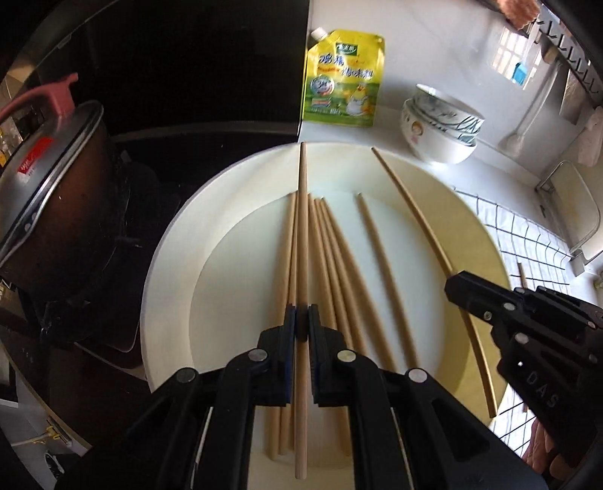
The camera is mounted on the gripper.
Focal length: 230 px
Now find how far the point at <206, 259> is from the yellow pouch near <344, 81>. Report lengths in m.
0.333 metres
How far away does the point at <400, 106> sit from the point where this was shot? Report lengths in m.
0.327 metres
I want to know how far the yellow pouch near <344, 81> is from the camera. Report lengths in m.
0.290 metres
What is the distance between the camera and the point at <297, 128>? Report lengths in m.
0.325 metres
